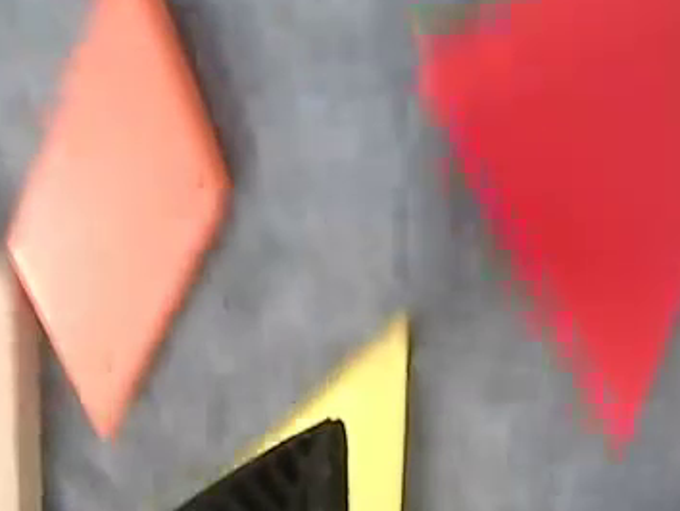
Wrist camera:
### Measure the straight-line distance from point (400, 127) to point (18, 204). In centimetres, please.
As the crow flies, point (400, 127) to point (18, 204) is 6.4 cm.

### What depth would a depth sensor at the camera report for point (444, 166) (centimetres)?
From the lens, point (444, 166) is about 13.8 cm away.

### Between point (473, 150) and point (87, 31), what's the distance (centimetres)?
The straight-line distance between point (473, 150) and point (87, 31) is 6.1 cm.

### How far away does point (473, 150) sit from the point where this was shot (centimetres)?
From the viewpoint of this photo, point (473, 150) is 13.5 cm away.

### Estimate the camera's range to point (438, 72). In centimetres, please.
As far as I can tell, point (438, 72) is 13.2 cm from the camera.

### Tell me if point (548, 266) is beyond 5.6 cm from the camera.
yes

